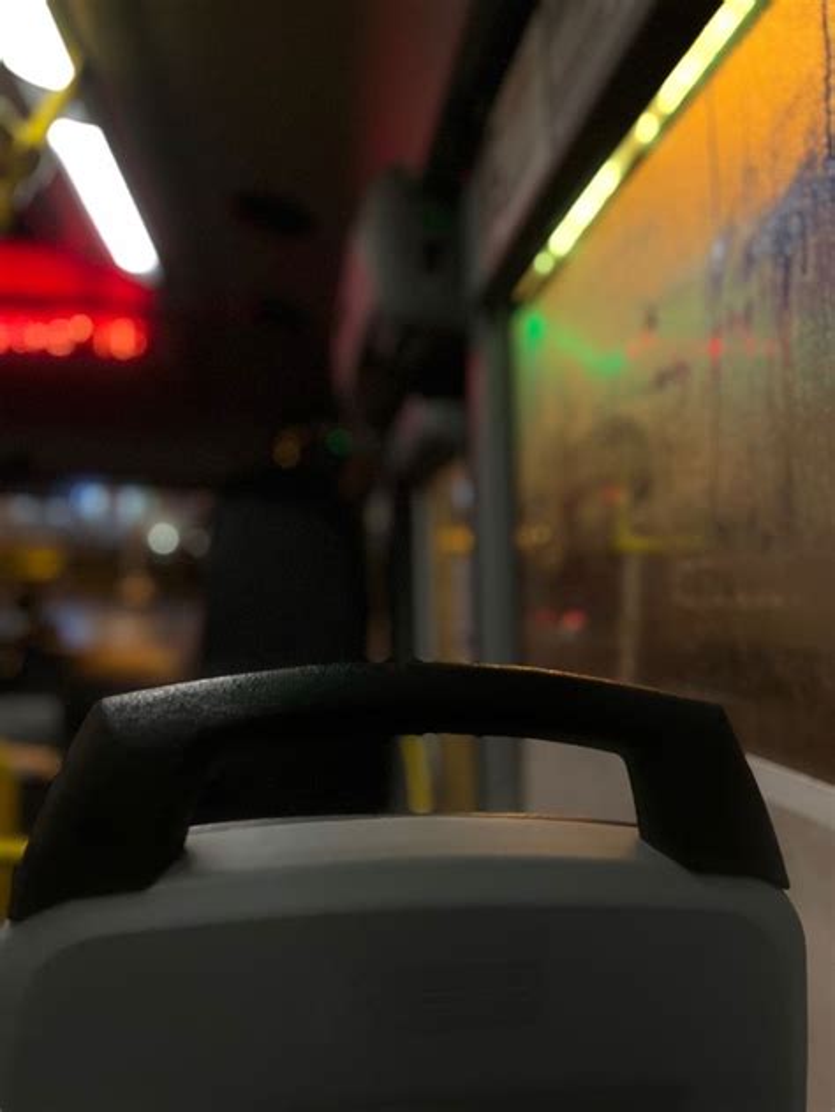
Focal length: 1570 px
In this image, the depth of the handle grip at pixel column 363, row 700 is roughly seven hundred fifty-nine millimetres.
